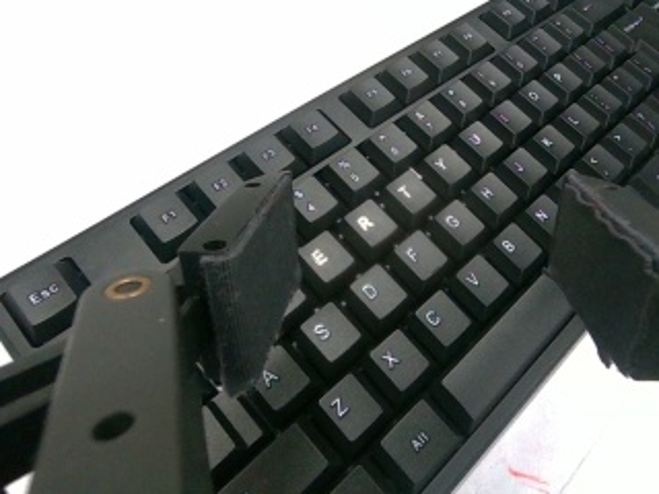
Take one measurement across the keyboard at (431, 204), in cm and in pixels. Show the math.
Real span: about 13.1 cm
Edge pixels: (357, 76), (537, 388)
Span in the image = sqrt((537 - 357)^2 + (388 - 76)^2) = 360 px
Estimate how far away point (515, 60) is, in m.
0.19
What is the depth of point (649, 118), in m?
0.19
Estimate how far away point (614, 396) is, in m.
0.15
